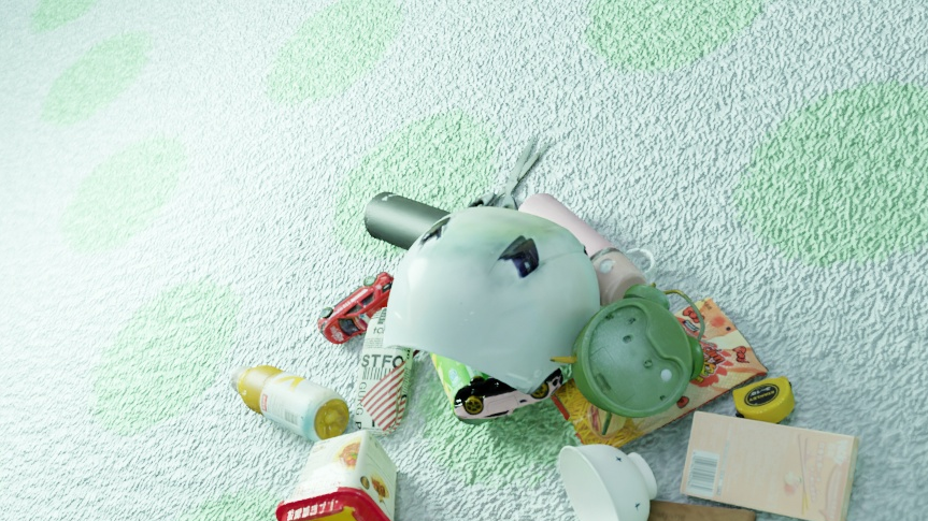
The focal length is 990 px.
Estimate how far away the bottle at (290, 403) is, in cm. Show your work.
Edge pixels: (231, 375), (346, 429)
Real span across the line of sight: about 16.1 cm
Span in the image = sqrt((346 - 231)^2 + (429 - 375)^2) = 127 px
Distance = focal length * real span / span in the image = 990 * 16.1 / 127 = 125.5 cm
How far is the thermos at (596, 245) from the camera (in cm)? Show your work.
Edge pixels: (532, 194), (622, 297)
Real span across the line of sight: about 16.2 cm
Span in the image = sqrt((622 - 532)^2 + (297 - 194)^2) = 137 px
Distance = focal length * real span / span in the image = 990 * 16.2 / 137 = 117.1 cm
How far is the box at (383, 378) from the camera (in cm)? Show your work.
Edge pixels: (386, 309), (369, 430)
Real span across the line of sight: about 14.9 cm
Span in the image = sqrt((386 - 369)^2 + (430 - 309)^2) = 122 px
Distance = focal length * real span / span in the image = 990 * 14.9 / 122 = 120.9 cm
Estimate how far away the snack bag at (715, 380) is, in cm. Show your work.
Edge pixels: (567, 420), (741, 333)
Real span across the line of sight: about 20.6 cm
Span in the image = sqrt((741 - 567)^2 + (420 - 333)^2) = 195 px
Distance = focal length * real span / span in the image = 990 * 20.6 / 195 = 104.6 cm
